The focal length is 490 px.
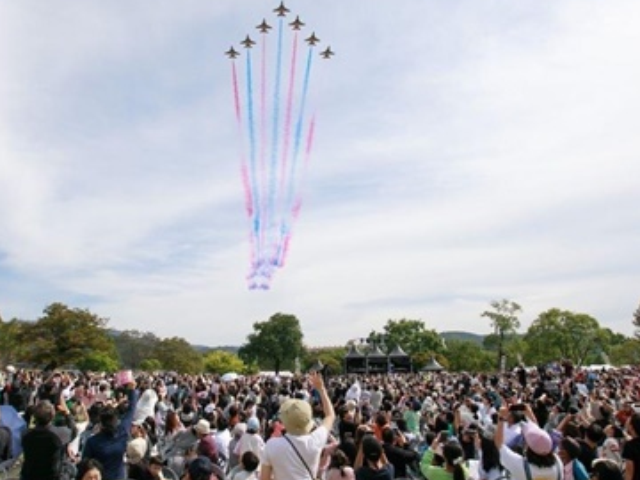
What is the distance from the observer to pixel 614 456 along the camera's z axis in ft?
23.0

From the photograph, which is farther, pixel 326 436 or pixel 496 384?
pixel 496 384

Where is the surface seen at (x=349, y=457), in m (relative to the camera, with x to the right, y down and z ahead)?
(0.32, 2.62, 6.09)

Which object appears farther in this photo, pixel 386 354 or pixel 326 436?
pixel 386 354

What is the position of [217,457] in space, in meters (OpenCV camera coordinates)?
(-1.59, 3.31, 7.54)

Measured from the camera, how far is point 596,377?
98.8 ft

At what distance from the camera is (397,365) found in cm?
6762

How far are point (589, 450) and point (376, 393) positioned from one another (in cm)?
1084

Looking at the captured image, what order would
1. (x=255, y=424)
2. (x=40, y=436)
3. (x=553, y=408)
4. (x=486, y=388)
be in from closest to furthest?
(x=40, y=436), (x=255, y=424), (x=553, y=408), (x=486, y=388)

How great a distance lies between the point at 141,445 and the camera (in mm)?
6602

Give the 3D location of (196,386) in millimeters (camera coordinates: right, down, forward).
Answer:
(-5657, 6626, 22178)

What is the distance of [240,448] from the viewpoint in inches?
321

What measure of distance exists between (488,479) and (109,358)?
58.0 metres

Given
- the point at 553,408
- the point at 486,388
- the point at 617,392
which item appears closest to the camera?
the point at 553,408

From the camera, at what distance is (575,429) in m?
8.06

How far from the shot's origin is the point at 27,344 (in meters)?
50.2

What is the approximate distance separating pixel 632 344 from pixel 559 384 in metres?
63.5

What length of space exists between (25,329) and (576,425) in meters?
55.4

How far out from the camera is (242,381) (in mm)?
28480

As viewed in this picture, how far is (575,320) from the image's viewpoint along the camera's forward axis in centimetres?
7012

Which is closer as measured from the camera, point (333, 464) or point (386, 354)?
point (333, 464)

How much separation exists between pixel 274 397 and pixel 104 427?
541 inches

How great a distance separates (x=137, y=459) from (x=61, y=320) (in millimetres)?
51081
